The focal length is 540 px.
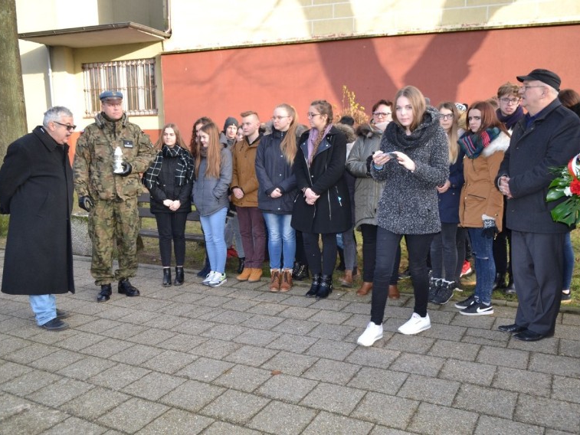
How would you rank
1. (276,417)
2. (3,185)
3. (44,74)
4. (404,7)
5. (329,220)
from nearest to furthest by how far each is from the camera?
(276,417), (3,185), (329,220), (404,7), (44,74)

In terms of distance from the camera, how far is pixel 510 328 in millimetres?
4708

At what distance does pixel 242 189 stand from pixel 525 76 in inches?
132

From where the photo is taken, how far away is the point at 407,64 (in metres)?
12.6

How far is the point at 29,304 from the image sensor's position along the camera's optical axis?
19.3 feet

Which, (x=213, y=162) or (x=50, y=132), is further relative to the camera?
(x=213, y=162)

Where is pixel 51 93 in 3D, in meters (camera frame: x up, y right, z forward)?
(3.83, -7.38, 16.85)

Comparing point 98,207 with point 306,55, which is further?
point 306,55

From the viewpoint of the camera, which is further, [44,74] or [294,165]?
[44,74]

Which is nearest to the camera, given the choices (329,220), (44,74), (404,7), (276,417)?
(276,417)

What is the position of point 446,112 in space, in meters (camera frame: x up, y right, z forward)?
(1.06, 1.57, 5.46)

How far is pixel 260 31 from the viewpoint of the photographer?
13.9 m

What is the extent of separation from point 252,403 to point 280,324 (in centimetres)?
157

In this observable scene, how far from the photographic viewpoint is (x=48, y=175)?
16.6 ft

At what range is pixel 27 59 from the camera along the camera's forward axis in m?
17.0

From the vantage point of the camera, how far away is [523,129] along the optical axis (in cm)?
452

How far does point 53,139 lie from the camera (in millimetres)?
5109

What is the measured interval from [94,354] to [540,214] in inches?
150

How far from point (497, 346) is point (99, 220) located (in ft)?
13.6

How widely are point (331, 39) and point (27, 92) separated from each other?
10.1 metres

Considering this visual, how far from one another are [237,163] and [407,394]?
3.85 metres

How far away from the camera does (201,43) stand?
578 inches

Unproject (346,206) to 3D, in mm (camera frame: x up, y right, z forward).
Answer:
(120, 611, 5857)
